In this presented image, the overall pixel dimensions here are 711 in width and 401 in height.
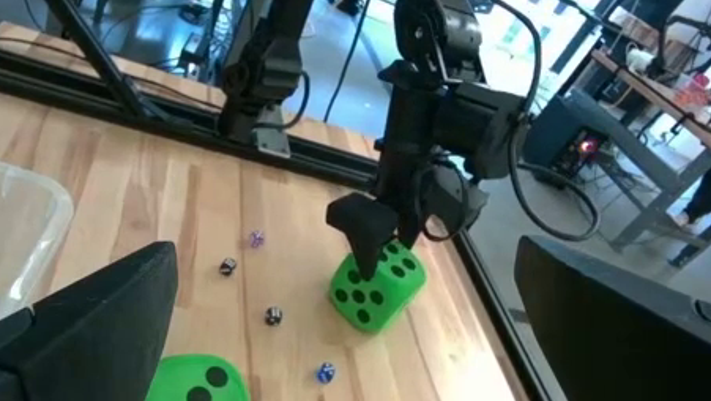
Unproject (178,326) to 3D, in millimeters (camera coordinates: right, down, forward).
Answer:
(-167, 118, 478)

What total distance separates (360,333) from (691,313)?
0.53 meters

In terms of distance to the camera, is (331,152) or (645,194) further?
(645,194)

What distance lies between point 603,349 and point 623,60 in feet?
14.15

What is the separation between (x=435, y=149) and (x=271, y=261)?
0.23 m

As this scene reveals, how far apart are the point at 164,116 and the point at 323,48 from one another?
324.4cm

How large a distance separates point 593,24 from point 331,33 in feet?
7.56

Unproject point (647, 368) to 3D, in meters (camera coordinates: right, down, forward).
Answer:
(0.041, 0.024, 0.077)

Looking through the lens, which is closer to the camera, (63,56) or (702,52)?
(63,56)

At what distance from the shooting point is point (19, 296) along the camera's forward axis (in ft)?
0.89

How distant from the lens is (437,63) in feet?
1.50

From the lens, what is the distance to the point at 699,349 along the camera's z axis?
0.225 ft

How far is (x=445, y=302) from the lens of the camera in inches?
27.66

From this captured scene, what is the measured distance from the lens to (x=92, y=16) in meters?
2.40

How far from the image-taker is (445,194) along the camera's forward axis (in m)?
0.50

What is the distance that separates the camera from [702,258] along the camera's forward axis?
3834mm

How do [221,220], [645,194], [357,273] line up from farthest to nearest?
[645,194], [221,220], [357,273]

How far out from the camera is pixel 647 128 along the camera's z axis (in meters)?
3.65

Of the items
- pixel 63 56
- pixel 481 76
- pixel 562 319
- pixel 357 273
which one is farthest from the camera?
pixel 63 56

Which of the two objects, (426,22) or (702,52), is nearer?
(426,22)

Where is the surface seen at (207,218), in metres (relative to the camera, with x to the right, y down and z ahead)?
(-0.178, 0.021, 0.605)

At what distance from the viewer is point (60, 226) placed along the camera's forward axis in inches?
12.57

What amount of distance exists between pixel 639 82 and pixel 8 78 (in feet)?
12.49
